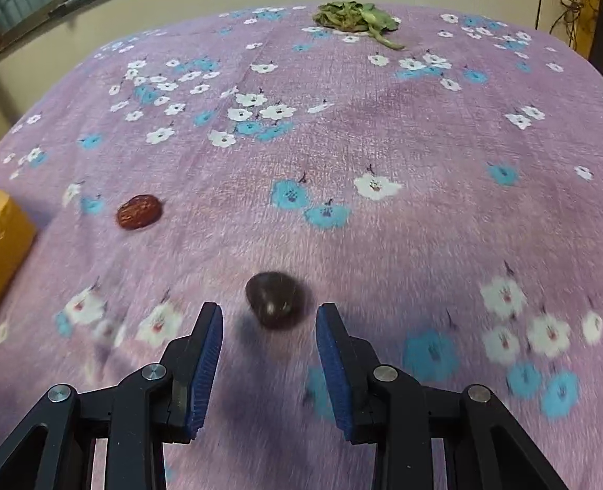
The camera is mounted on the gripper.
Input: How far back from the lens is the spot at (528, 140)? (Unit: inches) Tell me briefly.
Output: 7.8 in or so.
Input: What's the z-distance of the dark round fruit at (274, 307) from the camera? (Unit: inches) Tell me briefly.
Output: The depth is 5.0 in.
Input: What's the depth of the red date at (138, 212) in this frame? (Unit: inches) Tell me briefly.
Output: 6.8 in or so.
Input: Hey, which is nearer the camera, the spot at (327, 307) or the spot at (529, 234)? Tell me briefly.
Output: I'd say the spot at (327, 307).
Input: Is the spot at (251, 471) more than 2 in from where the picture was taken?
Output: Yes
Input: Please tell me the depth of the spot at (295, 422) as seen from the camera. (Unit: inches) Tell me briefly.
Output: About 4.6 in from the camera.
